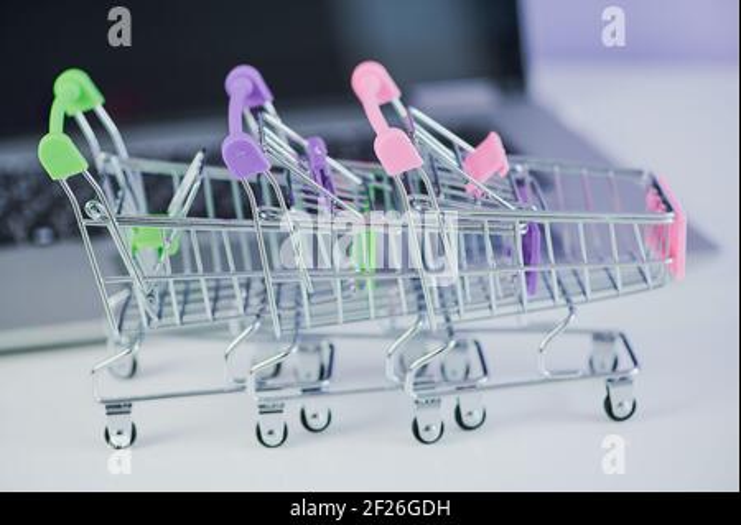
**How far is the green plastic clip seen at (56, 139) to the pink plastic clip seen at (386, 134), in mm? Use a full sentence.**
The distance from the green plastic clip seen at (56, 139) to the pink plastic clip seen at (386, 134) is 95 millimeters.

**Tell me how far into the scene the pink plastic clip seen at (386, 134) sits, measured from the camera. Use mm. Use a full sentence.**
The z-distance from the camera to the pink plastic clip seen at (386, 134) is 492 millimeters.

